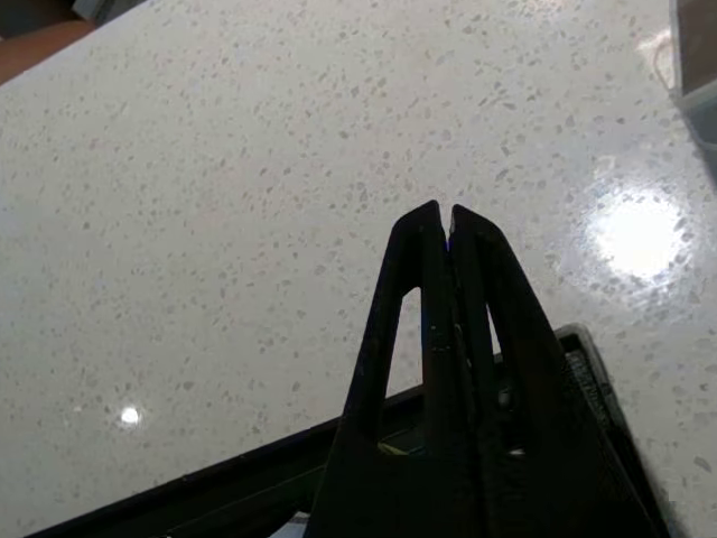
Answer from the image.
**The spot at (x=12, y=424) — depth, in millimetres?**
Around 369 millimetres.

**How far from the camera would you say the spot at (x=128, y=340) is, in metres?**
Around 0.346 metres.

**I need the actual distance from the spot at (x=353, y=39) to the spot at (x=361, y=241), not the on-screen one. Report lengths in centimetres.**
Around 9.2 centimetres.

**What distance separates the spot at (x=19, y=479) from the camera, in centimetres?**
Around 36.1 centimetres.

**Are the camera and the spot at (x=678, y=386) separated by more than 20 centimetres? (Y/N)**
Y.

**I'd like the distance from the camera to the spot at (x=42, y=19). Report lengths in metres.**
Around 1.197 metres.

